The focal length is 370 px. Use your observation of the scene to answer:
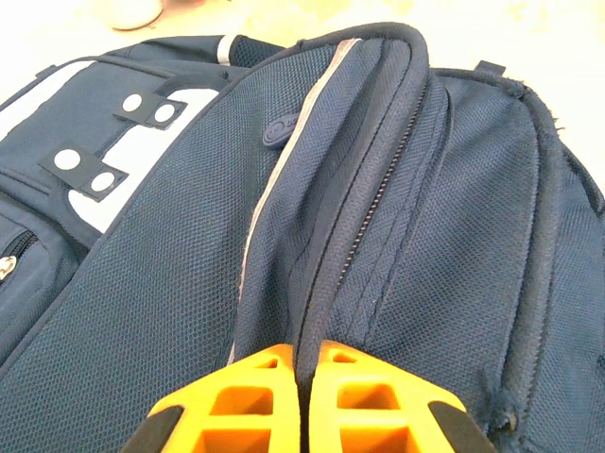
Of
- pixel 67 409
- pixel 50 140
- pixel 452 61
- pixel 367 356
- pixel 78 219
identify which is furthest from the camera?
pixel 452 61

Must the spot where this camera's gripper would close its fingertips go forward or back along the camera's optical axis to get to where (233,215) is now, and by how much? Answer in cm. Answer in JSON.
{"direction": "forward", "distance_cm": 6.3}

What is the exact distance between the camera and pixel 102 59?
29.5 centimetres

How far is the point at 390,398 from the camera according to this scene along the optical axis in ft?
0.23

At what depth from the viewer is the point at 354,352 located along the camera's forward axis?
0.268ft

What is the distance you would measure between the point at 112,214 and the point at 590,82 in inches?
15.36

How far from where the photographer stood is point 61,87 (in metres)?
0.28

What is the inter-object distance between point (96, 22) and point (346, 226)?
0.53 m

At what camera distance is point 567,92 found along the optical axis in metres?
0.31

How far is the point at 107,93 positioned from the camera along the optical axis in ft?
0.88

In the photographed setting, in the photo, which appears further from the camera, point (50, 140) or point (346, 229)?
point (50, 140)

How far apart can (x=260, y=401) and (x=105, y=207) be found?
6.66 inches

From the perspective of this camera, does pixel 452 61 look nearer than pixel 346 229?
No

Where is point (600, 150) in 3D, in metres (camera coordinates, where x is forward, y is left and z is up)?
(0.277, -0.230, 0.056)

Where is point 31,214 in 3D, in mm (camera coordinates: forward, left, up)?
(212, 155, 5)

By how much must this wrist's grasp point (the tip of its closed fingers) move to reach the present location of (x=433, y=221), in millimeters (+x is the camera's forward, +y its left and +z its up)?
(21, -41, 35)

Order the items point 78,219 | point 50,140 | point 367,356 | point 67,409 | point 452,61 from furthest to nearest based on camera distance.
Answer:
point 452,61
point 50,140
point 78,219
point 67,409
point 367,356

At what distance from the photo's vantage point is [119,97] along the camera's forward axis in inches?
10.38

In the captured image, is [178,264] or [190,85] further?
[190,85]

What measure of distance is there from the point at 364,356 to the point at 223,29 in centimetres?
43.9

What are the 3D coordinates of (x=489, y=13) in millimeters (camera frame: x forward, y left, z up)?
(384, -201, 222)

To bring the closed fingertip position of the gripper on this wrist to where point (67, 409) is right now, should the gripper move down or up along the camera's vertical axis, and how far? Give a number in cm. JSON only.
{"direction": "down", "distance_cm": 3.5}

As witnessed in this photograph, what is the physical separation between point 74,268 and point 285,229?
13.4 centimetres

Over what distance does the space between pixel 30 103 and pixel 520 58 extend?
0.42 m

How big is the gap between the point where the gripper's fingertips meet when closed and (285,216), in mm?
45

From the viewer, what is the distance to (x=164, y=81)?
0.858 ft

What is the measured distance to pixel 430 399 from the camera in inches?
2.49
